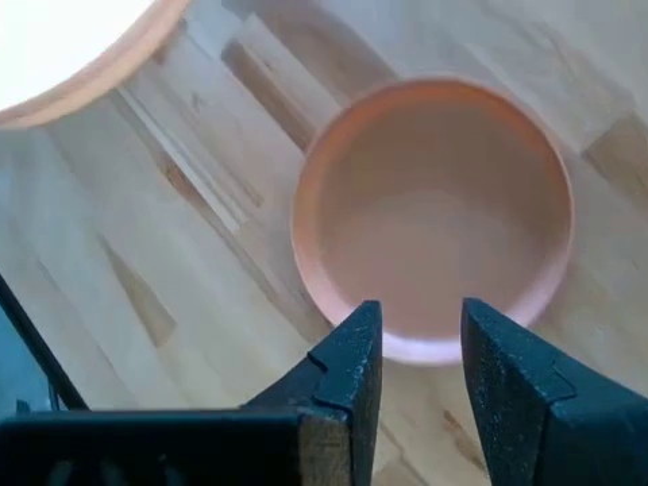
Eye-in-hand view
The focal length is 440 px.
fingertip distance (the tan-pink plate at [434, 216]):
19.7 centimeters.
